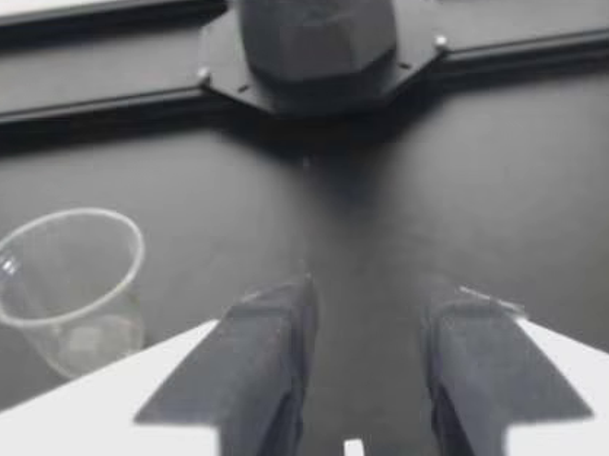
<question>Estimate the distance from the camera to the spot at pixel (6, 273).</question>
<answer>approx. 21.6 inches</answer>
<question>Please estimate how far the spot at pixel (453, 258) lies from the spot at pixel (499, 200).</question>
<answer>approx. 2.5 inches</answer>
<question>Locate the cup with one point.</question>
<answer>(66, 289)</answer>
